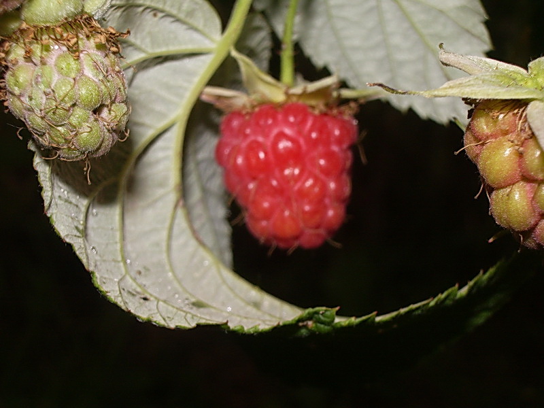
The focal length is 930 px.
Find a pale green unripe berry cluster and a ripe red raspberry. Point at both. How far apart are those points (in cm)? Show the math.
Pale green unripe berry cluster: at (67, 92), depth ≈ 8.6 cm
Ripe red raspberry: at (289, 171), depth ≈ 11.8 cm
Offset in the image plane ≈ 2.2 cm
Depth offset = 11.8 − 8.6 = 3.2 cm
Straight-line distance = √(offset in the image plane² + depth offset²) = √(2.2² + 3.2²) = 3.9 cm
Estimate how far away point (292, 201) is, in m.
0.118
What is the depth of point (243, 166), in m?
0.118
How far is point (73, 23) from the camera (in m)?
0.087
